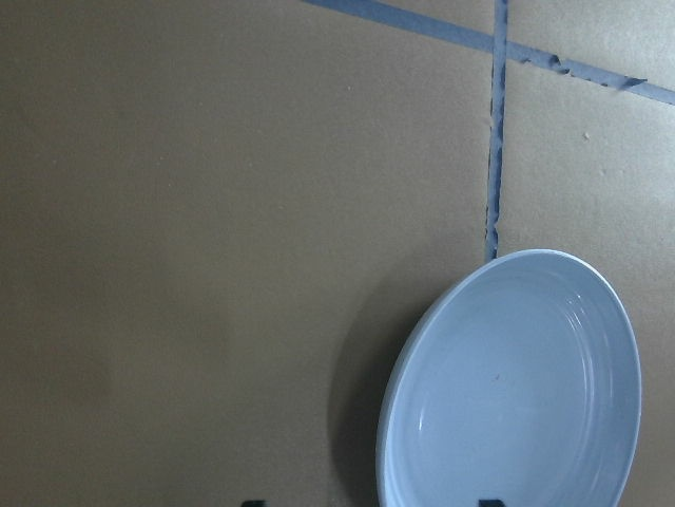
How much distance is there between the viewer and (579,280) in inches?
11.57

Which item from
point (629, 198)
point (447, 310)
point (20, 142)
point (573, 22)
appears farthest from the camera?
point (629, 198)

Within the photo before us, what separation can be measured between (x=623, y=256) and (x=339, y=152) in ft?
0.765

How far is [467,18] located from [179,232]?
0.642 feet

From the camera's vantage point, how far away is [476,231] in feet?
0.922

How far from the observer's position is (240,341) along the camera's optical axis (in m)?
0.220

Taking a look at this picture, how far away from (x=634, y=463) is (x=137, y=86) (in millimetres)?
408

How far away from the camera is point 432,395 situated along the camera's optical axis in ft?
0.871

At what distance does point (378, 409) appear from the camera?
0.836 ft

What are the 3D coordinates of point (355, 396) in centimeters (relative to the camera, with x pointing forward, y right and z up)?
(24.8, 0.9, -7.1)

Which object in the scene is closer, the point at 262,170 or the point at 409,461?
the point at 262,170

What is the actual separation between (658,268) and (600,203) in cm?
8.4

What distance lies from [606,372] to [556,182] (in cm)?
13.1

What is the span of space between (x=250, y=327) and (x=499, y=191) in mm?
165

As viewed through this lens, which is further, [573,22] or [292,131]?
[573,22]

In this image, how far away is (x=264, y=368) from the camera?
225 millimetres

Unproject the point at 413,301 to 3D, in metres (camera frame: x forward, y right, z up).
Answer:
(0.263, 0.041, -0.024)

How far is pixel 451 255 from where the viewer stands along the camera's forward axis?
27.3 centimetres

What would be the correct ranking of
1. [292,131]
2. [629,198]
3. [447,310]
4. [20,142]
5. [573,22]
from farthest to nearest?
[629,198]
[573,22]
[447,310]
[292,131]
[20,142]

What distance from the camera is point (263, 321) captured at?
8.83 inches

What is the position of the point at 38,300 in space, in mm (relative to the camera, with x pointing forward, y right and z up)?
(183, -112, -16)

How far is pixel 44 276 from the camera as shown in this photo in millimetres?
184

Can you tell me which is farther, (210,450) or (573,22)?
(573,22)
